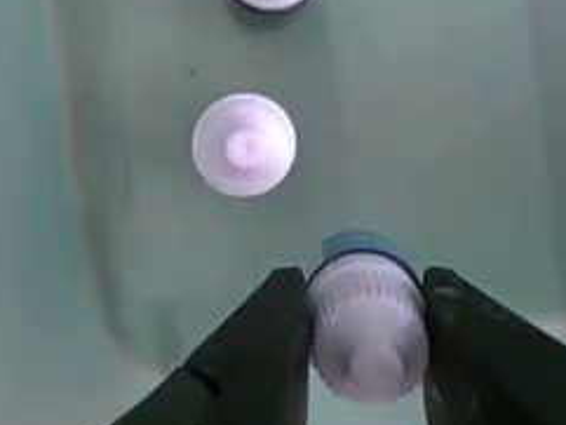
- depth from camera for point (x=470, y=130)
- 16.6 centimetres
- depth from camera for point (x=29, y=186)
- 16.1 centimetres
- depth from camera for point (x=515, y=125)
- 16.7 centimetres
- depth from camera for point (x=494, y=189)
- 16.8 centimetres
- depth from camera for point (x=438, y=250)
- 16.9 centimetres
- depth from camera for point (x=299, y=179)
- 16.5 centimetres
